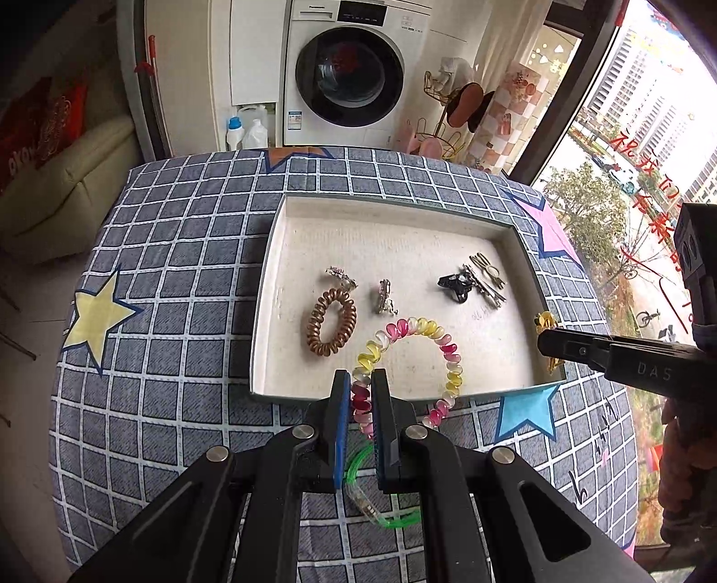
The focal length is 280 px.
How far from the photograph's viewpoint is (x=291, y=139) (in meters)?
1.28

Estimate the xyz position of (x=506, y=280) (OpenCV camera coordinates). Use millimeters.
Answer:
(183, -15, 311)

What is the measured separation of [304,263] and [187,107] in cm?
99.9

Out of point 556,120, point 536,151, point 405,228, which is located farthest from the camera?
point 536,151

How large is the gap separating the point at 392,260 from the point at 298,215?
0.12 m

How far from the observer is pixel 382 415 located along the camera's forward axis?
8.8cm

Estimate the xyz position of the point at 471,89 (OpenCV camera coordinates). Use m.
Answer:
(0.457, -0.840, 0.856)

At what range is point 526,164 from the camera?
1.01 metres

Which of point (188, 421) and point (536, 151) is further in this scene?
point (536, 151)

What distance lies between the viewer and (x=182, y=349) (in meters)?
0.21

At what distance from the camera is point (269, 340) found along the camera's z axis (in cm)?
22.8

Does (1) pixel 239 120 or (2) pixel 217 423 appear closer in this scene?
(2) pixel 217 423

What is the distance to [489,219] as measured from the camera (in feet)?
1.05

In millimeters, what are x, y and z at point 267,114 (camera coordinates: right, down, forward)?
(-459, -901, 1150)

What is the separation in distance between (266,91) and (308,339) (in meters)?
1.35

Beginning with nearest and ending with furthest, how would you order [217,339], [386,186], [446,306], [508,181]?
[217,339]
[446,306]
[386,186]
[508,181]

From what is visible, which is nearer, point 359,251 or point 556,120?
point 359,251

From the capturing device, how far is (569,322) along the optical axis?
0.972ft

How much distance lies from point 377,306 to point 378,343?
128 mm

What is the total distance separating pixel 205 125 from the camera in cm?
84.4

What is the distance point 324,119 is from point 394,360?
134.6 cm

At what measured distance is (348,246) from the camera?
297mm

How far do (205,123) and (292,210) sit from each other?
0.95 metres
